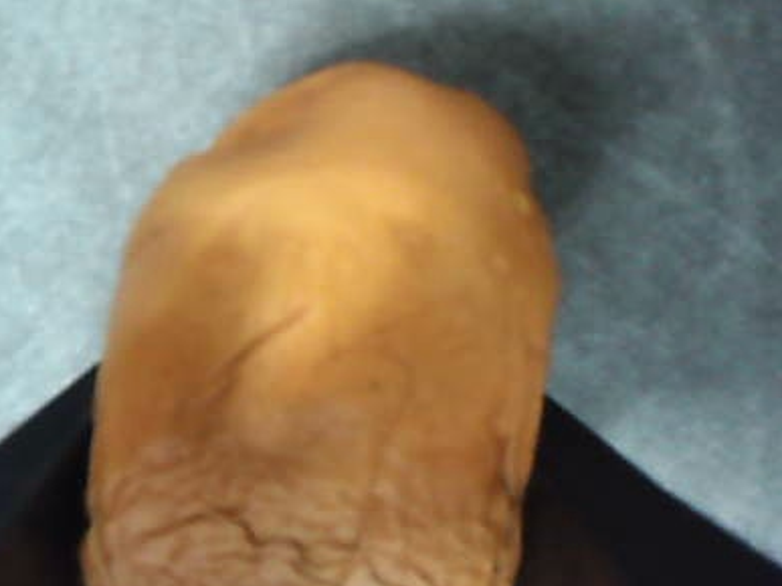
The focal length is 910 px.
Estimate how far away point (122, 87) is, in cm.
13.3
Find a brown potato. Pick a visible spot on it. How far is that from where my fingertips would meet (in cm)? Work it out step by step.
Where the fingertips would meet: at (294, 387), depth ≈ 12.3 cm
Brown potato: at (322, 388), depth ≈ 8.2 cm
Forward = object depth - fingertip depth = 8.2 - 12.3 = -4.1 cm
Right of the fingertips ≈ 0.2 cm
Down from the fingertips ≈ -1.0 cm
Straight-line distance = √(forward² + right² + down²) = √((-4.1)² + 0.2² + (-1.0)²) = 4.2 cm
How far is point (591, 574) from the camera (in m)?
0.078
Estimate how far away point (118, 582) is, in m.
0.084
